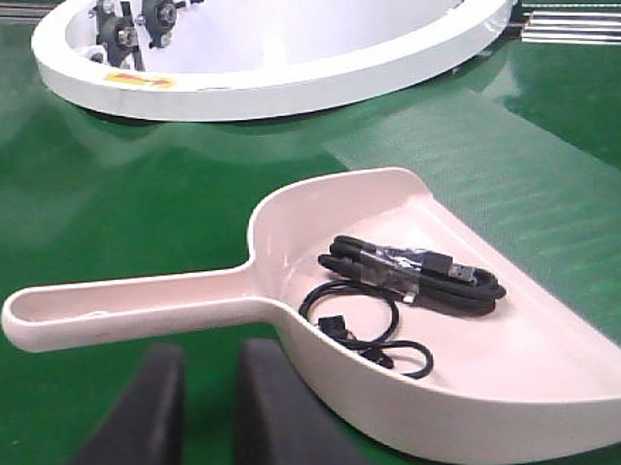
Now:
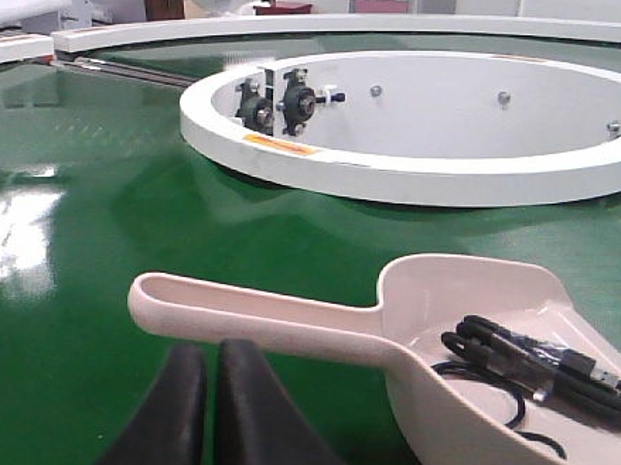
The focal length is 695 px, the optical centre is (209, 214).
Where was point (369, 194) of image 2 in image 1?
[238, 114]
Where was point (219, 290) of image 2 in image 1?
[92, 289]
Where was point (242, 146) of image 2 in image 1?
[103, 87]
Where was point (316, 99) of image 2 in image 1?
[175, 5]
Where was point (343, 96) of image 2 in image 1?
out of view
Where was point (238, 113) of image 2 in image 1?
[98, 39]
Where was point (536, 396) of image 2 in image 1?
[407, 298]
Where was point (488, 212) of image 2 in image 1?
[351, 109]
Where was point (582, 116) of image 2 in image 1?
out of view
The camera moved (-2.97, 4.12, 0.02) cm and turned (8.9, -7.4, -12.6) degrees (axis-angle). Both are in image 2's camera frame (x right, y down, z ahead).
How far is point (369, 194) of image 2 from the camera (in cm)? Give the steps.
Match in image 1: (238, 114)
Lens distortion: small
Without the rotation = (238, 114) rotated by (-8.9, 7.4, 12.6) degrees = (337, 240)
Disparity in y = 240 - 194 = 46 px
Pixels from centre = 240 - 214 = 26 px
Depth = (focal length * move down - pixels from centre * move ahead) / disparity = (695 * 4.12 - 26 * 0.02) / 46 = (2863.4 - 0.52) / 46 = 2862.88 / 46 = 62.2 cm
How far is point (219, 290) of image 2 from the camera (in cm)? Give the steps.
Match in image 1: (92, 289)
Lens distortion: small
Without the rotation = (92, 289) rotated by (-8.9, 7.4, 12.6) degrees = (155, 380)
Disparity in y = 380 - 290 = 90 px
Pixels from centre = 380 - 214 = 166 px
Depth = (focal length * move down - pixels from centre * move ahead) / disparity = (695 * 4.12 - 166 * 0.02) / 90 = (2863.4 - 3.32) / 90 = 2860.08 / 90 = 31.8 cm
